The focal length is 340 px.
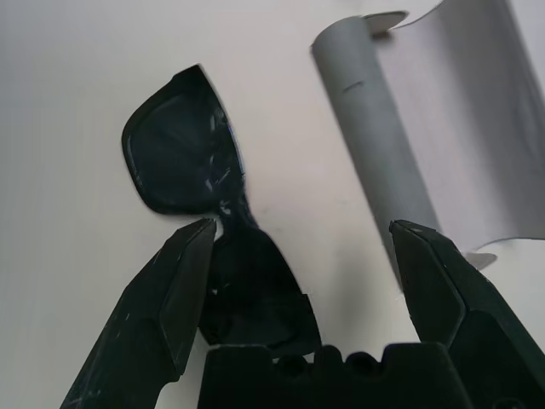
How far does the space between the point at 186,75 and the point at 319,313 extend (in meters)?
0.14

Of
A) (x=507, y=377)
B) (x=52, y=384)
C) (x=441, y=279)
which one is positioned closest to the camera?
(x=507, y=377)

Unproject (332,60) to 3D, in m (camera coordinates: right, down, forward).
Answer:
(0.034, -0.078, 0.181)

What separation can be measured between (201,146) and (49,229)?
3.02 inches

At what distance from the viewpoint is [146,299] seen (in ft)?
0.26

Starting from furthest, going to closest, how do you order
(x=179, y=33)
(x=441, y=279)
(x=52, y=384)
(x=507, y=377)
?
(x=179, y=33)
(x=52, y=384)
(x=441, y=279)
(x=507, y=377)

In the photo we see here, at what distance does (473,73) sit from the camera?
0.649 ft

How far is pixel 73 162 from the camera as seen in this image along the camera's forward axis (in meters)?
0.15

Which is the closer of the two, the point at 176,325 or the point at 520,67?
the point at 176,325

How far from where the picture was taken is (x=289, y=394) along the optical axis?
0.06m

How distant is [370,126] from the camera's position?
179mm

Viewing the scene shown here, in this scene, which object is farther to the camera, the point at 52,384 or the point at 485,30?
the point at 485,30

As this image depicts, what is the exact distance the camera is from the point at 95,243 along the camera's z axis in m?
0.15

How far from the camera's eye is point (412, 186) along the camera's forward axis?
0.17 metres

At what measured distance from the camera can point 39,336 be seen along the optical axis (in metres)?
0.14

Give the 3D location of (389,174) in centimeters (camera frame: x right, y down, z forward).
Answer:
(6.5, -1.6, 18.1)

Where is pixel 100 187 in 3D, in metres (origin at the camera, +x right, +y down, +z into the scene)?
(-0.078, -0.008, 0.153)

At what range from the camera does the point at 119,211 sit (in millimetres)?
155

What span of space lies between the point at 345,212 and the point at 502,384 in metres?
0.12

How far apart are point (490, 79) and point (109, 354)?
22.4cm

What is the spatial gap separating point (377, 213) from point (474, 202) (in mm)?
73

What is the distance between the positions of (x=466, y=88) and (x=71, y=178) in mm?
226
